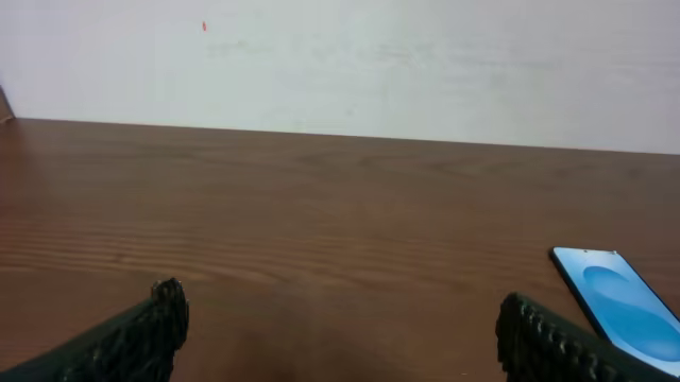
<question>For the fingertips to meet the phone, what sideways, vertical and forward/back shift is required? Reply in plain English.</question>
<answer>Looks like 10.0 inches right, 6.3 inches down and 5.9 inches forward.</answer>
